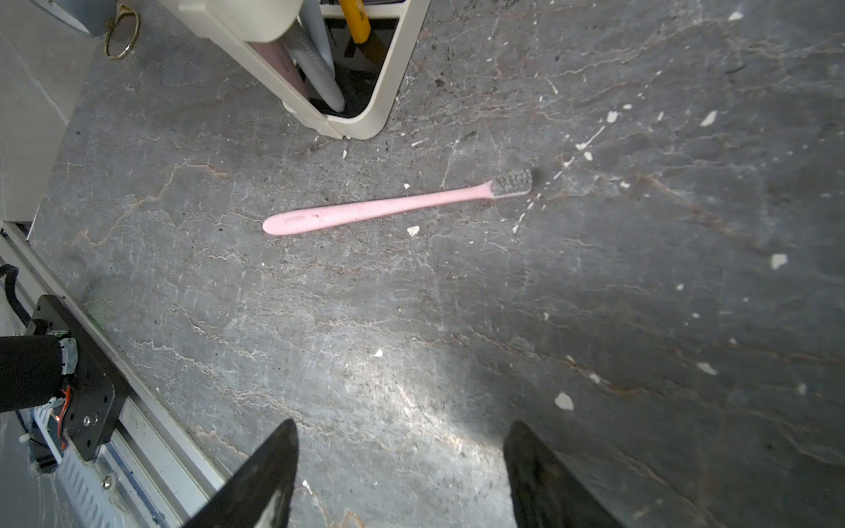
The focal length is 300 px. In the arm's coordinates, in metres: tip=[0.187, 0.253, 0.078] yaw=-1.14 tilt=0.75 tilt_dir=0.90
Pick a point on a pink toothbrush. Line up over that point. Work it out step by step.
Pink toothbrush: at (388, 208)
Where the gripper would land: (457, 391)
Error right in the picture ≈ -0.039 m
Error up in the picture ≈ 0.097 m
Picture right, in the arm's axes = (cos(yaw), sin(yaw)) = (cos(-1.14), sin(-1.14)) = (0.418, -0.909)
Picture up, in the arm's axes = (-sin(yaw), cos(yaw)) = (0.909, 0.418)
Move = error right * picture right + error up * picture up = -0.039 * (0.418, -0.909) + 0.097 * (0.909, 0.418) = (0.072, 0.076) m
New position = tip + move = (0.187, 0.253) + (0.072, 0.076) = (0.259, 0.329) m
Distance to move = sqrt(0.072^2 + 0.076^2) = 0.105 m
Already lined up (within 0.02 m)? 0.105 >= 0.02, so no
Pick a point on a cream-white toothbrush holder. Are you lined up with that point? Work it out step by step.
Cream-white toothbrush holder: at (384, 104)
Where the gripper would land: (457, 391)
Error right in the picture ≈ -0.041 m
Error up in the picture ≈ 0.161 m
Picture right, in the arm's axes = (cos(yaw), sin(yaw)) = (cos(-1.14), sin(-1.14)) = (0.418, -0.909)
Picture up, in the arm's axes = (-sin(yaw), cos(yaw)) = (0.909, 0.418)
Move = error right * picture right + error up * picture up = -0.041 * (0.418, -0.909) + 0.161 * (0.909, 0.418) = (0.129, 0.105) m
New position = tip + move = (0.187, 0.253) + (0.129, 0.105) = (0.316, 0.358) m
Distance to move = sqrt(0.129^2 + 0.105^2) = 0.166 m
Lined up (within 0.02 m)? 0.166 >= 0.02, so no
